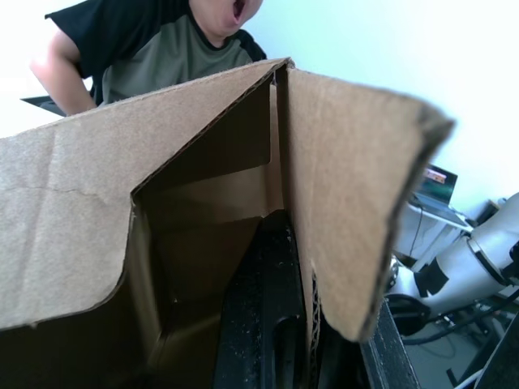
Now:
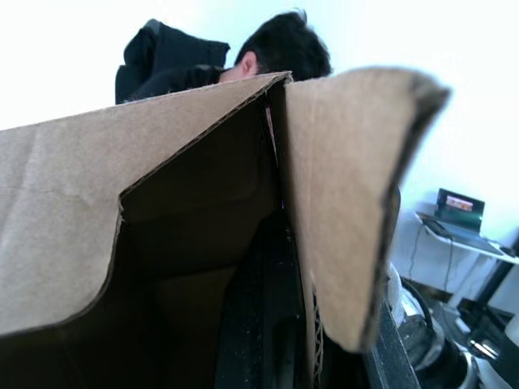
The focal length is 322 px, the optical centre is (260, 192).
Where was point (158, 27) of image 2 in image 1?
out of view
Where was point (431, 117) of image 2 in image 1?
on the gripper
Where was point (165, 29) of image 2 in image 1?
out of view
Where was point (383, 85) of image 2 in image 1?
on the gripper
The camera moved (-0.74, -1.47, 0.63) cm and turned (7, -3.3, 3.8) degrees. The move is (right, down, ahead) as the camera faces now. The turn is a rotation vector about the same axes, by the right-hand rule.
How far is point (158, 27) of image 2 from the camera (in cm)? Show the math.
In image 1: out of view, so can't triangulate
Estimated depth ≈ 87.6 cm
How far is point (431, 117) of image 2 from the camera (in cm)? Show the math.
In image 1: it moves with the camera, so can't triangulate
Estimated depth ≈ 4.8 cm
